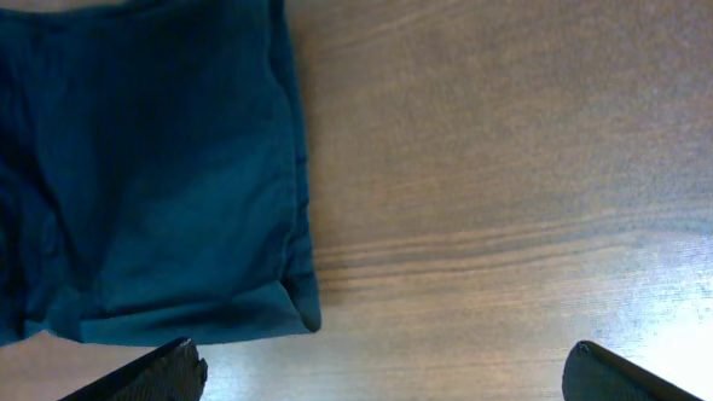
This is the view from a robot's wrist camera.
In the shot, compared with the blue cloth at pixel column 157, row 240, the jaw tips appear lower.
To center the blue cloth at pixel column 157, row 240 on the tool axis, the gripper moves 20.6 centimetres left and 9.6 centimetres down.
